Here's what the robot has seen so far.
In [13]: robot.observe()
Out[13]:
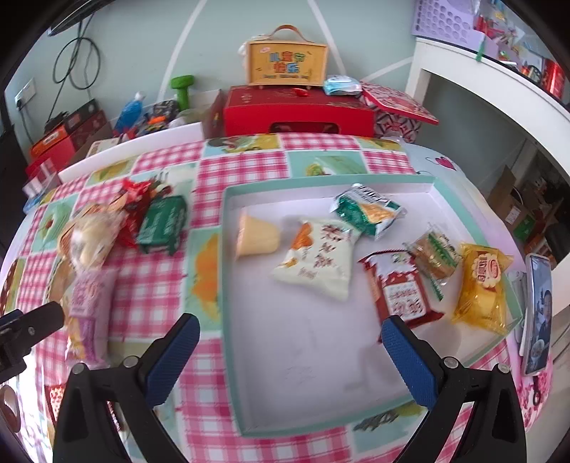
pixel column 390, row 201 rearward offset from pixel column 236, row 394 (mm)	79
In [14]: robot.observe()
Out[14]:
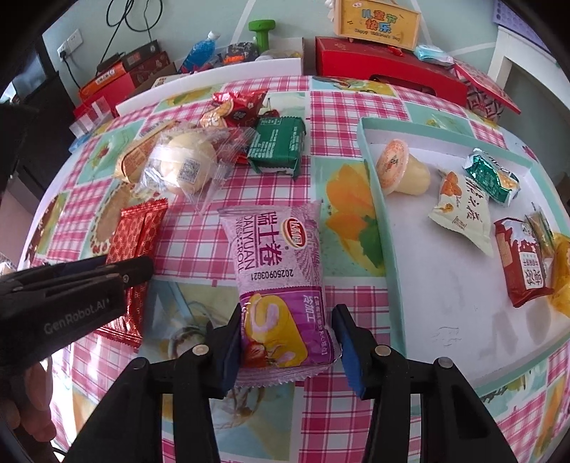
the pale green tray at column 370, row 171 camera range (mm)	149
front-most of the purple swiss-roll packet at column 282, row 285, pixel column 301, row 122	purple swiss-roll packet at column 282, row 285
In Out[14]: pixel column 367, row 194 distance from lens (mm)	169
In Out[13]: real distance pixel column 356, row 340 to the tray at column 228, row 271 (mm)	125
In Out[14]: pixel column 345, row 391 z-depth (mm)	107
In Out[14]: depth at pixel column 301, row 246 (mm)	109
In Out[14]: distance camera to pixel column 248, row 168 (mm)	191
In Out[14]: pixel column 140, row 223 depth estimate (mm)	151
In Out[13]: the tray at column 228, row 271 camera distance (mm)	191
